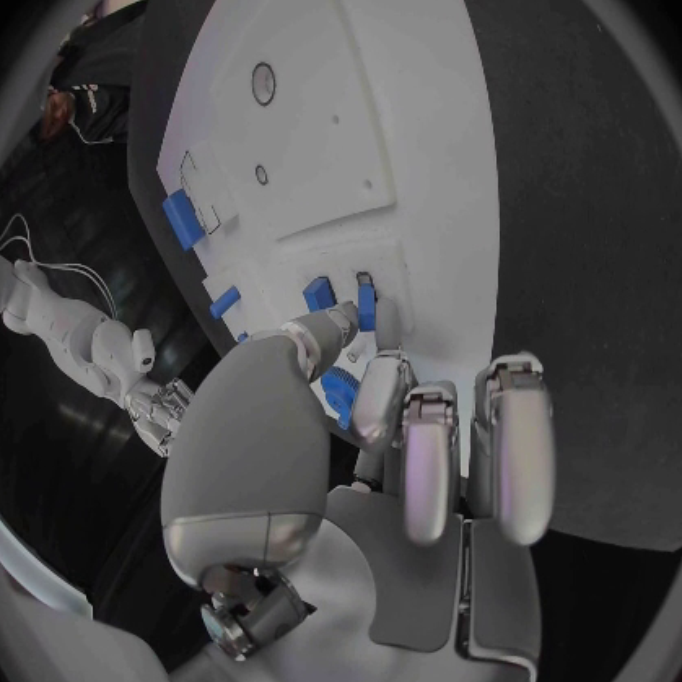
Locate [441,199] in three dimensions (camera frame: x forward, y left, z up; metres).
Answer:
(0.092, -0.047, 0.055)

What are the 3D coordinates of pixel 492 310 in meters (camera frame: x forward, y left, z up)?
(0.104, -0.082, 0.015)

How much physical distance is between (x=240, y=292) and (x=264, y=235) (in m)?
0.089

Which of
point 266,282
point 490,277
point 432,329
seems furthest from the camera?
point 266,282

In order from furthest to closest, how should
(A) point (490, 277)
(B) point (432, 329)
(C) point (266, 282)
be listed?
(C) point (266, 282)
(B) point (432, 329)
(A) point (490, 277)

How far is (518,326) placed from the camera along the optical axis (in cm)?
10.0

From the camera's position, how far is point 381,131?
0.089m

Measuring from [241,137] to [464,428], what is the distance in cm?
24.8

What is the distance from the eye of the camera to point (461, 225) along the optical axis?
0.306 feet

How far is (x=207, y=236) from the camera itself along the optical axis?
245 mm

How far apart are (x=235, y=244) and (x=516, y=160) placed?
24.2cm

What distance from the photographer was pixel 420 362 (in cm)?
15.2

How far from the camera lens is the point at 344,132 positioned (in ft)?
0.303

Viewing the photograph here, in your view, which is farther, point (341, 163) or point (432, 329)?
point (432, 329)

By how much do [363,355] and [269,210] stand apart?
0.391ft

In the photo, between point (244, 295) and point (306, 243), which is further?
point (244, 295)

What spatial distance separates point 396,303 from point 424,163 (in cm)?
6.6

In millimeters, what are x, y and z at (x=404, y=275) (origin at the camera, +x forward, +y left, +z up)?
(123, -36, 30)

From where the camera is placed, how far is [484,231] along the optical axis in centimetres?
8.8

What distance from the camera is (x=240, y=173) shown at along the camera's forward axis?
14.9 centimetres

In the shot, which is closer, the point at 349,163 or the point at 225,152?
the point at 349,163

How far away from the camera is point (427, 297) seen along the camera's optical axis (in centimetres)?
12.4
